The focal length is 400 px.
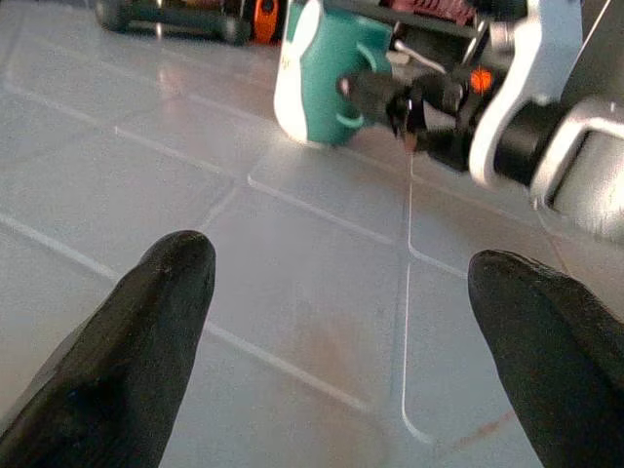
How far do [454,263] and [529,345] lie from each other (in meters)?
0.154

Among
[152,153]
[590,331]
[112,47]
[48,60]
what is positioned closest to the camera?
[590,331]

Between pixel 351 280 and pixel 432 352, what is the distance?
0.050m

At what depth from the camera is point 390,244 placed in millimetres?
228

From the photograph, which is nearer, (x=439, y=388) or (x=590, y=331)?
(x=590, y=331)

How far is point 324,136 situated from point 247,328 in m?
0.200

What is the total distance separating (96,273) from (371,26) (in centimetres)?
23.0

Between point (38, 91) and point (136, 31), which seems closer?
point (38, 91)

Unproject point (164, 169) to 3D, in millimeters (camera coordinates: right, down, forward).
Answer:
(-91, -40, 240)

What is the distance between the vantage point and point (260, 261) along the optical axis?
0.189 metres

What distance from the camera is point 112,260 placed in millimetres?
165

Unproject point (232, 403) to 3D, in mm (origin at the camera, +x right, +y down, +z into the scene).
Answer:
(-26, 54, 127)

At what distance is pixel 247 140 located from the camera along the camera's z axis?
0.302 metres

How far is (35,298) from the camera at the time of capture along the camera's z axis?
5.53 inches

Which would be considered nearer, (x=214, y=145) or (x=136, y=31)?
(x=214, y=145)

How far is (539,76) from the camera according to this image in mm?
200

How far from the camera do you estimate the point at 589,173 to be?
0.621ft

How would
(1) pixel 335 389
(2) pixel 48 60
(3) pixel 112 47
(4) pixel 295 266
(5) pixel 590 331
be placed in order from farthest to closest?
(3) pixel 112 47 > (2) pixel 48 60 > (4) pixel 295 266 > (1) pixel 335 389 > (5) pixel 590 331

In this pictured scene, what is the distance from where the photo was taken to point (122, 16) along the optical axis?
1.589 ft

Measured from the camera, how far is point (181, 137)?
0.920 feet

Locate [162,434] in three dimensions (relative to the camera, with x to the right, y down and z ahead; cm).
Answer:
(-2.8, 3.7, 7.2)

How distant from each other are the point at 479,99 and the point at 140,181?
193 mm

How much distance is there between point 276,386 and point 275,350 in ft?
0.050
